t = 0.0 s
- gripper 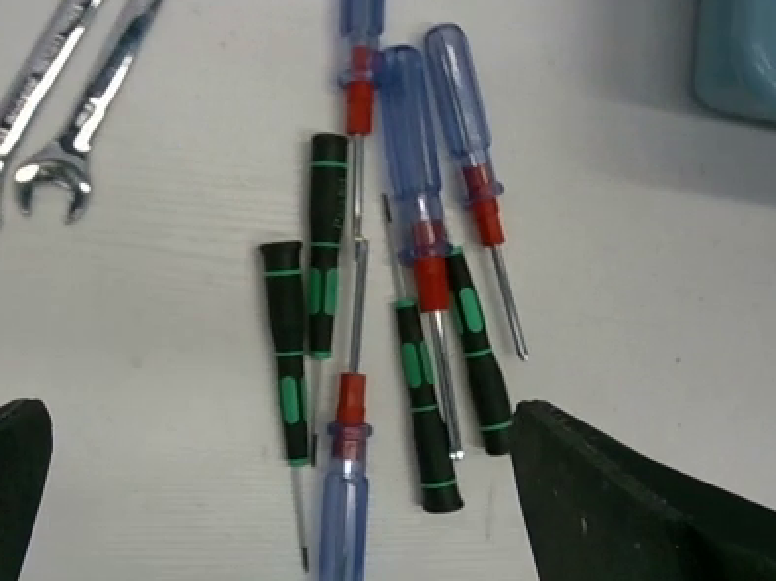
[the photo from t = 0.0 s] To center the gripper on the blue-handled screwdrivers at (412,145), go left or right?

right

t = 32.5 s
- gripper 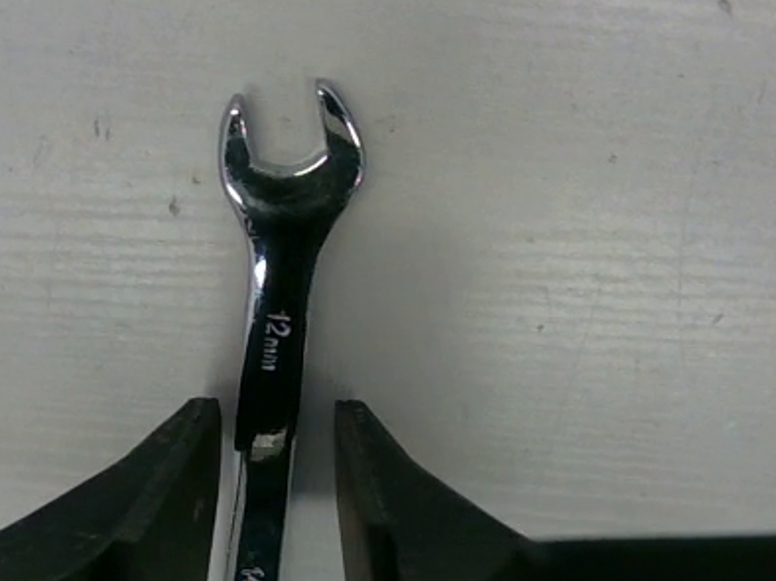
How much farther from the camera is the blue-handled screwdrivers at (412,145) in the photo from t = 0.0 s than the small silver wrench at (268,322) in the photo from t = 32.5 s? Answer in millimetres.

205

